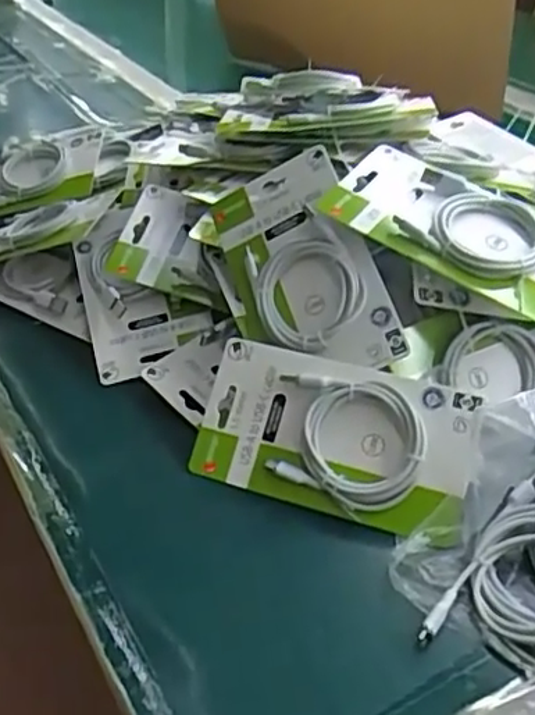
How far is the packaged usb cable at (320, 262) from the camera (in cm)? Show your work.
Endpoints: (306, 149), (405, 373)
Actual size ≈ 17.8 cm
Size in pixels = sqrt((405 - 306)^2 + (373 - 149)^2) = 245 px
Focal length ≈ 780 px
Distance from the camera = focal length * actual size / size in pixels = 780 * 17.8 / 245 = 56.7 cm
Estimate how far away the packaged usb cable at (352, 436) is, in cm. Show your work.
Endpoints: (209, 397), (470, 475)
Actual size ≈ 18.0 cm
Size in pixels = sqrt((470 - 209)^2 + (475 - 397)^2) = 272 px
Distance from the camera = focal length * actual size / size in pixels = 780 * 18.0 / 272 = 51.6 cm
